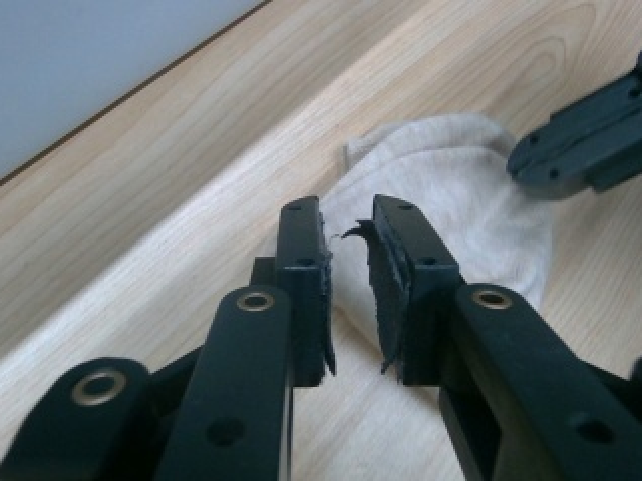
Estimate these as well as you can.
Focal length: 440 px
The cloth at pixel <452, 191> sits 15.5 cm from the camera.
As the crow flies, pixel <466, 117> to the cloth at pixel <452, 191> is 3.4 cm.
Pixel <159, 285> sits 14.1 cm from the camera.
The segment joining pixel <368, 325> and pixel <159, 285> has a length of 6.8 cm.
Taking depth into account, pixel <360, 369> and pixel <207, 451> are 10.4 cm apart.
Looking through the camera, pixel <562, 331> is about 16.6 cm away.
